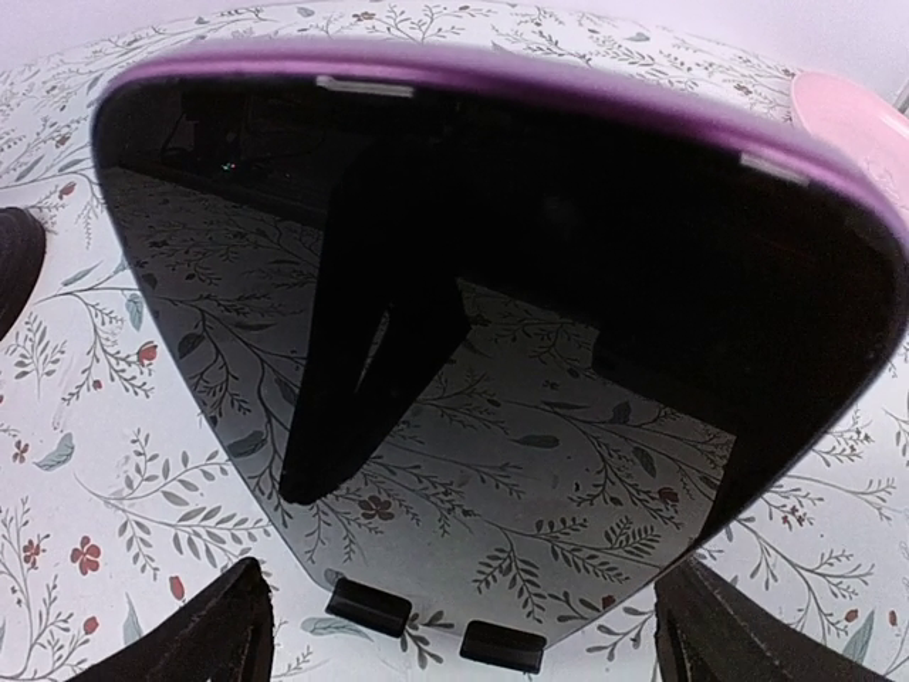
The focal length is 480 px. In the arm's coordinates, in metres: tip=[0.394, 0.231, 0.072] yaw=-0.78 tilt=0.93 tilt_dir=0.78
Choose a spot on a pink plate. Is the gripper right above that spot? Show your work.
Pink plate: at (841, 112)
Spot straight below the gripper: (459, 582)
Gap right in the picture ≈ 0.311 m
Gap up in the picture ≈ 0.284 m
Picture right, in the arm's axes = (cos(yaw), sin(yaw)) = (cos(-0.78), sin(-0.78)) = (0.711, -0.703)
Picture up, in the arm's axes = (-sin(yaw), cos(yaw)) = (0.703, 0.711)
Move = gap right × picture right + gap up × picture up = 0.311 × (0.711, -0.703) + 0.284 × (0.703, 0.711) = (0.421, -0.017) m
Target = tip + move = (0.394, 0.231) + (0.421, -0.017) = (0.815, 0.214) m
Distance to move = √(0.421² + (-0.017)²) = 0.421 m
Lined up (within 0.02 m)? 0.421 ≥ 0.02, so no
